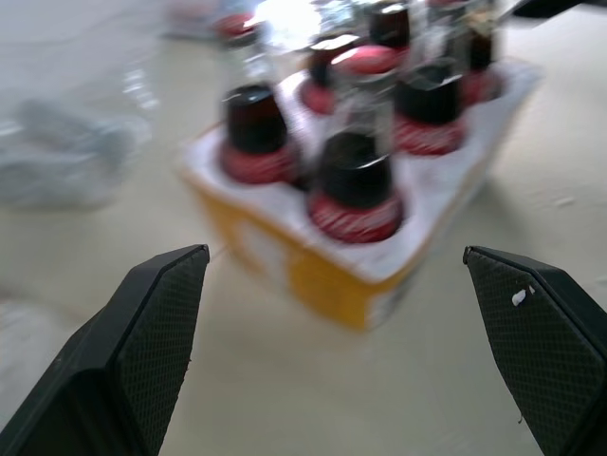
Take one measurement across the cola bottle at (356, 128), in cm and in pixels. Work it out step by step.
True span ≈ 9.5 cm
Endpoints: (356, 48), (356, 242)
Span in pixels = 242 − 48 = 194 px
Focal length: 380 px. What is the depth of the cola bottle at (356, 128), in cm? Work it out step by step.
Distance = focal length × true span ÷ span in pixels = 380 × 9.5 ÷ 194 = 18.6 cm
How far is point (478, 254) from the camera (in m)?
0.096
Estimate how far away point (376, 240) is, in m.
0.203
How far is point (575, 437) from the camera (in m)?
0.062
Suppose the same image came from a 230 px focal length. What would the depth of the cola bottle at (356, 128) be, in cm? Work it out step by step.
Distance = focal length × true span ÷ span in pixels = 230 × 9.5 ÷ 194 = 11.3 cm
